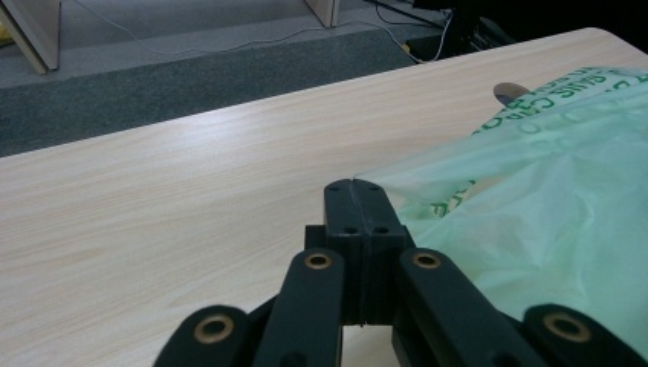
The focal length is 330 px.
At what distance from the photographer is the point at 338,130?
0.316m

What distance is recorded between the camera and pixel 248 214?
255 mm

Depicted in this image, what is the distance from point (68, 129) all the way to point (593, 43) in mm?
1397

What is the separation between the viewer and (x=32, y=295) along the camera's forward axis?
0.683 ft

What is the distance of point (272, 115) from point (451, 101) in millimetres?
192

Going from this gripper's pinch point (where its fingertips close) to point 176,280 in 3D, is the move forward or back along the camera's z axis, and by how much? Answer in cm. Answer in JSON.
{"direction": "forward", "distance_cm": 10.8}

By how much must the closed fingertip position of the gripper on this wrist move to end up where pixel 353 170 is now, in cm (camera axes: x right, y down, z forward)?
(1.7, -1.9, 17.6)

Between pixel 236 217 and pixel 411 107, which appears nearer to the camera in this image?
pixel 236 217

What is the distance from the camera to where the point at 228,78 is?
1.338 meters

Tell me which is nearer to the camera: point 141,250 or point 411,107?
point 141,250

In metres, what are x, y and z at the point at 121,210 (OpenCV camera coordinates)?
(-0.152, 0.020, 0.248)

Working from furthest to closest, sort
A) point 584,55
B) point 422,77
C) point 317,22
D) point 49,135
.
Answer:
point 317,22, point 49,135, point 584,55, point 422,77

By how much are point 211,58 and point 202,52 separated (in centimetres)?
6.0

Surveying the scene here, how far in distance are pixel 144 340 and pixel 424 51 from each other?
1599mm

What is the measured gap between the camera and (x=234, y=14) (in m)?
1.630

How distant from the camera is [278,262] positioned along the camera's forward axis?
0.235 m

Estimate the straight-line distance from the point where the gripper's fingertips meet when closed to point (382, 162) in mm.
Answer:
192

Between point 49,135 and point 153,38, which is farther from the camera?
point 153,38

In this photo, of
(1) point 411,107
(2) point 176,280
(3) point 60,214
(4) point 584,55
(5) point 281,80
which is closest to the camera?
(2) point 176,280

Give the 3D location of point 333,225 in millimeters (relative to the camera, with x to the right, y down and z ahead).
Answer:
(3, 11, 86)

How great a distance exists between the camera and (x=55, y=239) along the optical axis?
231mm

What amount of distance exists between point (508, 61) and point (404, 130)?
0.666 ft

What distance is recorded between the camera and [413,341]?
6.9 centimetres

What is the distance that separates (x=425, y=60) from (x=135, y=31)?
1.313 m

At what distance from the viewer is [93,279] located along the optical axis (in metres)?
0.217

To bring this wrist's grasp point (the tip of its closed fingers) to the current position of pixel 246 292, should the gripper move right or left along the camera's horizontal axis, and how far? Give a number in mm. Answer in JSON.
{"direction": "left", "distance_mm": 61}

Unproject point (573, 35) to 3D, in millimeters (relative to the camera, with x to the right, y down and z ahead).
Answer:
(355, -210, 465)
